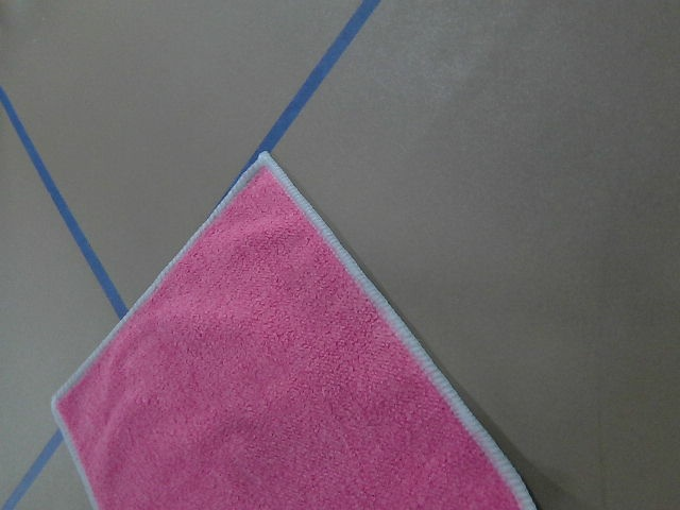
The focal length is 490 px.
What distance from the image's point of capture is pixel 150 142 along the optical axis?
1.158 feet

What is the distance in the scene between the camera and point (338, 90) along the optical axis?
27.3 centimetres

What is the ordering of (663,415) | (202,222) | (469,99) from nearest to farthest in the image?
(663,415), (469,99), (202,222)

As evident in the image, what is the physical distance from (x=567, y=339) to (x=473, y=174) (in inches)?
3.27

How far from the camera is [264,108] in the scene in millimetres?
300

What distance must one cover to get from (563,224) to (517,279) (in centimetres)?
3.0

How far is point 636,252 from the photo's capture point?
0.191 metres

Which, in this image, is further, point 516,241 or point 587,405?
point 516,241

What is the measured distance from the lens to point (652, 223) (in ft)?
0.620

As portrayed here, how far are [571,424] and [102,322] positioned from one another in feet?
1.008

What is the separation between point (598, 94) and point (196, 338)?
0.804ft

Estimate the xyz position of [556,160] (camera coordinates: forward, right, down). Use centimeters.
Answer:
(21.0, 9.3, -4.0)

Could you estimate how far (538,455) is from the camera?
0.654 ft

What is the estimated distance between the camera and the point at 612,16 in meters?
0.206

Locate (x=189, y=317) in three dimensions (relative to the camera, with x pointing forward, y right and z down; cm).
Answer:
(29.8, -9.2, 3.9)

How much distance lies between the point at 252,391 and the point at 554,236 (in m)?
0.174

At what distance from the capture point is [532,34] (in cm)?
22.2

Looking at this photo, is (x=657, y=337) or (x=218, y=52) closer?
(x=657, y=337)

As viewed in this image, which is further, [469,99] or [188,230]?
[188,230]

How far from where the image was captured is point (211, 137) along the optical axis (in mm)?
321

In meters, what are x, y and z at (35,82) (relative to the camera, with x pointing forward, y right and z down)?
(0.450, -0.281, -0.158)

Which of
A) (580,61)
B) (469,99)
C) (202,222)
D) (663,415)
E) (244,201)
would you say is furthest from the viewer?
(202,222)

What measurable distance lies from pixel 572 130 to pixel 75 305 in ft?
1.158
